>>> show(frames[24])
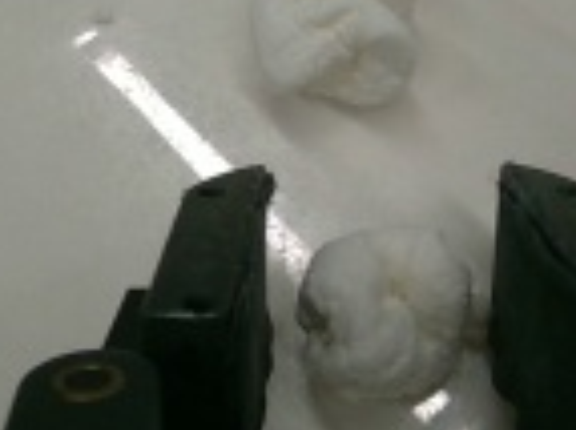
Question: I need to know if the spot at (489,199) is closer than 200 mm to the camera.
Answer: yes

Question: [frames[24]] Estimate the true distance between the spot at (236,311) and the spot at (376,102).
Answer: 56 mm

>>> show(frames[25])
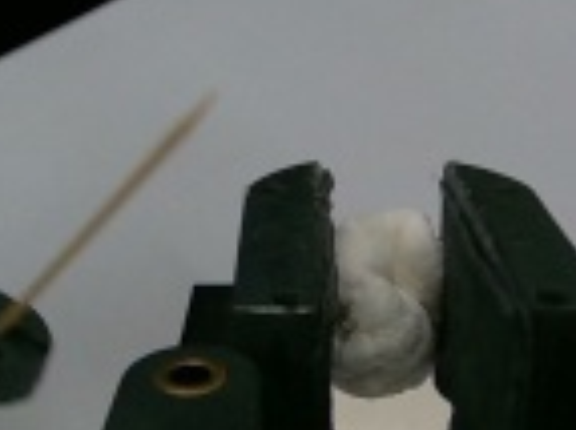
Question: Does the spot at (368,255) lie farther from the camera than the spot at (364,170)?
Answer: no

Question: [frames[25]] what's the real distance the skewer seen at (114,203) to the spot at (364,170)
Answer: 116 mm

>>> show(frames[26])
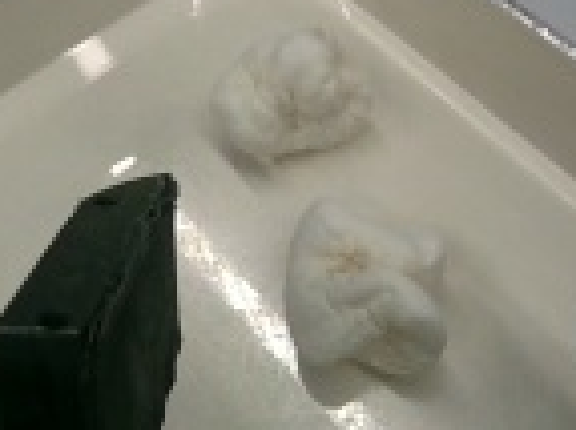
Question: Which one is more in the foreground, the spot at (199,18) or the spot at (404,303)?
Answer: the spot at (404,303)

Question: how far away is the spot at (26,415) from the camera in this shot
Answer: 68 mm

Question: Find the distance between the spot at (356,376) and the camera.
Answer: 127 mm

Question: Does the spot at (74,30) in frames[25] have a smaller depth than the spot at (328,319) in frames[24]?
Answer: no

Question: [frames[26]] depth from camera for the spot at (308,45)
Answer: 135 mm

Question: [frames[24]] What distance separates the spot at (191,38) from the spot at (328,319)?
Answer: 57 mm

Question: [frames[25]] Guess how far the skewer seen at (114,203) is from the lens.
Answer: 403 mm

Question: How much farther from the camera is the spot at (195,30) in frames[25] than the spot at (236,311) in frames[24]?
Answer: 435 mm

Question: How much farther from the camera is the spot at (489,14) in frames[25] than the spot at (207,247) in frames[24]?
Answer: 364 mm

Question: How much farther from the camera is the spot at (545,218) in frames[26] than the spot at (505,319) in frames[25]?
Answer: 60 mm

